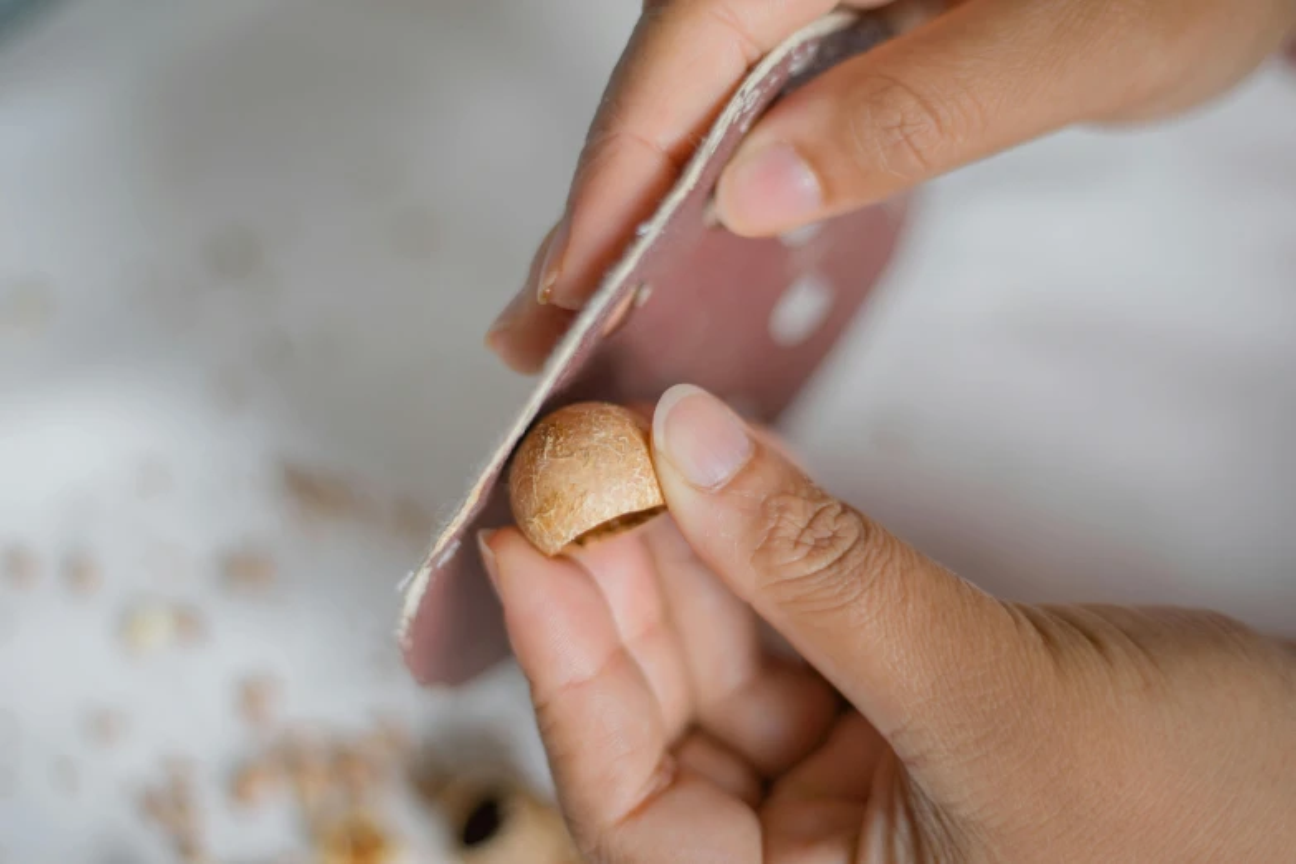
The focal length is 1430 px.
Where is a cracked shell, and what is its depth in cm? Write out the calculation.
Position in the image: (583, 477)
Endpoints: (517, 522), (648, 431)
Apparent span = sqrt((648 - 517)**2 + (522 - 431)**2) = 160 px
Real span ~ 2.2 cm
Distance = focal length * real span / apparent span = 1430 * 2.2 / 160 = 19.7 cm
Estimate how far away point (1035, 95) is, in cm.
21.4
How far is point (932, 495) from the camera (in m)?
0.283
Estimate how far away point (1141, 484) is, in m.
0.282
